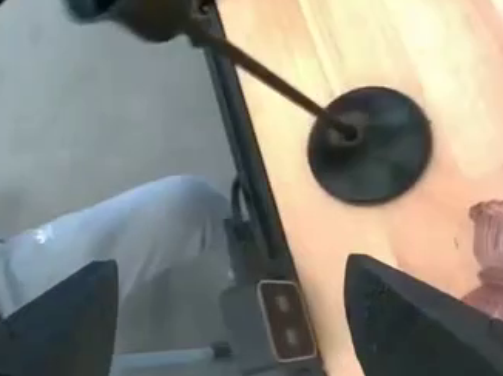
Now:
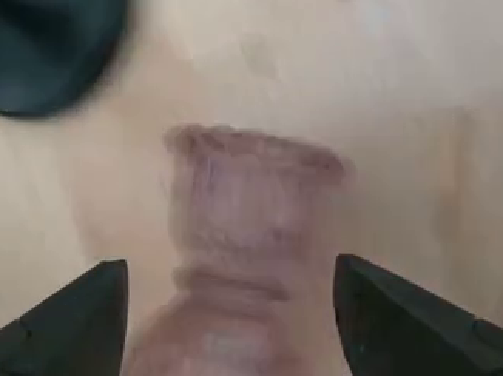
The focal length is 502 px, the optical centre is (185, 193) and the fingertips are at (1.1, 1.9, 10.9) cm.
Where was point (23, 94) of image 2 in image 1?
[366, 191]
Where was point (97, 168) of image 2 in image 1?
[410, 231]
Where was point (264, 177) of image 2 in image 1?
out of view
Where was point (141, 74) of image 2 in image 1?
[438, 182]
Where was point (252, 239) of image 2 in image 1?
out of view
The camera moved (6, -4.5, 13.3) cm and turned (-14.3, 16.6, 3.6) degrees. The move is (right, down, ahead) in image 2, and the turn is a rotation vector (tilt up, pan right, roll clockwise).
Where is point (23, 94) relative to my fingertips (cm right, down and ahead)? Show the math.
In image 1: (366, 191)
Lens distortion: small
With the camera's turn undone = (366, 191) rotated by (14.3, -16.6, -3.6) degrees = (212, 59)
Parallax in x = 212 - 23 = 189 px
Pixels from centre = 212 - 185 = 27 px
Depth = (focal length × move right - pixels from centre × move ahead) / parallax = (502 × 6 - 27 × 13.3) / 189 = (3012 - 359.1) / 189 = 2652.9 / 189 = 14.0 cm
Right of the camera = (x - centre x) × depth / focal length = (23 - 185) × 14.0 / 502 = -4.5 cm
Down from the camera = (y - centre y) × depth / focal length = (94 - 193) × 14.0 / 502 = -2.8 cm
Offset = (right, down, depth) - fingertips = (-4.5, -2.8, 14.0) - (1.1, 1.9, 10.9) = (-5.6, -4.7, 3.1) cm
Between the fingers? no
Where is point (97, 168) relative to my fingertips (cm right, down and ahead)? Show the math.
In image 1: (410, 231)
Lens distortion: small
With the camera's turn undone = (410, 231) rotated by (14.3, -16.6, -3.6) degrees = (251, 97)
Parallax in x = 251 - 97 = 154 px
Pixels from centre = 251 - 185 = 66 px
Depth = (focal length × move right - pixels from centre × move ahead) / parallax = (502 × 6 - 66 × 13.3) / 154 = (3012 - 877.8) / 154 = 2134.2 / 154 = 13.9 cm
Right of the camera = (x - centre x) × depth / focal length = (97 - 185) × 13.9 / 502 = -2.4 cm
Down from the camera = (y - centre y) × depth / focal length = (168 - 193) × 13.9 / 502 = -0.7 cm
Offset = (right, down, depth) - fingertips = (-2.4, -0.7, 13.9) - (1.1, 1.9, 10.9) = (-3.5, -2.6, 3.0) cm
Between the fingers? no
